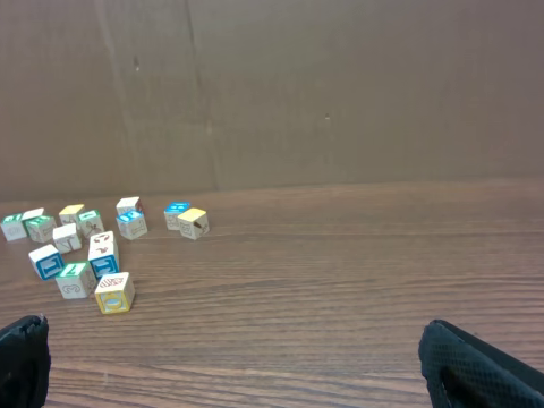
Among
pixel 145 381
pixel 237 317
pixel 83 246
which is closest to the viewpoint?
pixel 145 381

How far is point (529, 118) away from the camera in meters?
0.554

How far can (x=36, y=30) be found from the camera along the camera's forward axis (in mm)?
558

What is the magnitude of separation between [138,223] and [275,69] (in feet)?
1.003

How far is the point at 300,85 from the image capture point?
0.561 m

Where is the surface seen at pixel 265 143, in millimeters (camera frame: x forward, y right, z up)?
(606, -11, 100)

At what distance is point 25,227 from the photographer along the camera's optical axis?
54.6cm

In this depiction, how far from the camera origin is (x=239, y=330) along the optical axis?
1.132ft

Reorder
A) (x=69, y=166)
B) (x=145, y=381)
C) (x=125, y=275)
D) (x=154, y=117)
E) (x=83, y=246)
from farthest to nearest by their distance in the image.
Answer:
(x=69, y=166), (x=154, y=117), (x=83, y=246), (x=125, y=275), (x=145, y=381)

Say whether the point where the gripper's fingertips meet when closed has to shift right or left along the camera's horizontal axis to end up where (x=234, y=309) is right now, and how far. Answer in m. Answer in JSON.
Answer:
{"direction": "left", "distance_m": 0.032}

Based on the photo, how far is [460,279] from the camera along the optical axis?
1.266ft

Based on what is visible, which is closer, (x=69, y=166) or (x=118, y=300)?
(x=118, y=300)

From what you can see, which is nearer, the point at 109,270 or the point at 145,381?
the point at 145,381

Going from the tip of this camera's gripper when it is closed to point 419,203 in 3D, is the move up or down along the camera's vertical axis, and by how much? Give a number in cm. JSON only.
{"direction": "up", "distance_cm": 3.5}

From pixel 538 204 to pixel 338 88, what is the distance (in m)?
0.310

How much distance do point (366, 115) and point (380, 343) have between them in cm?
36.3

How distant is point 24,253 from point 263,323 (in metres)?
0.392

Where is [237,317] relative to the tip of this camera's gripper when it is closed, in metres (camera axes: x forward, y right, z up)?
(0.266, -0.027, -0.078)

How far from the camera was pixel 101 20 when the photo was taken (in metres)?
0.542

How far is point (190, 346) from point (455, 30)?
20.40 inches

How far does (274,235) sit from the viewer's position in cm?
49.7

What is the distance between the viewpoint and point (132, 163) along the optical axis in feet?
2.121

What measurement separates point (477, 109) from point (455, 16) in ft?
0.442

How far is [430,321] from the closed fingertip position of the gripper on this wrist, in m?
0.294

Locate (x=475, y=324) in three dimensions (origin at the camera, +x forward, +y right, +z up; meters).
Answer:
(0.331, 0.176, -0.105)

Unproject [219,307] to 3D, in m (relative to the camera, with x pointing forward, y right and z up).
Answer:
(0.375, -0.055, -0.106)

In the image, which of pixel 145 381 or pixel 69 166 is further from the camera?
pixel 69 166
